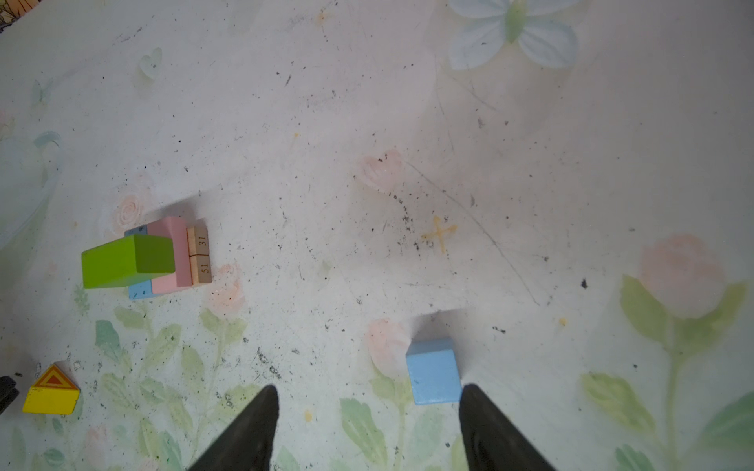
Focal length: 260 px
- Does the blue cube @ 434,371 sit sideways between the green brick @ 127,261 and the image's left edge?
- No
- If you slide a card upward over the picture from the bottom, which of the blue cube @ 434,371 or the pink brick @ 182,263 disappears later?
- The pink brick
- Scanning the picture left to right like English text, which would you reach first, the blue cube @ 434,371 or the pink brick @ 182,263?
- The pink brick
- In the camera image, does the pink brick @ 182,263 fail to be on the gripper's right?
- Yes
